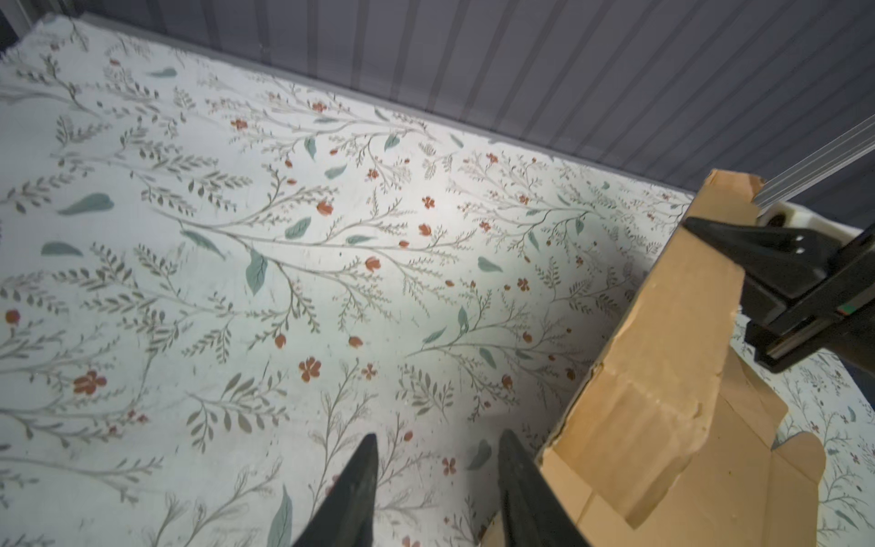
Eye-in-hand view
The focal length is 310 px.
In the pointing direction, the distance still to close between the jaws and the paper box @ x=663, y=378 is 0.043 m.
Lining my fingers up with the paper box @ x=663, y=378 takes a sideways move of 0.105 m right.
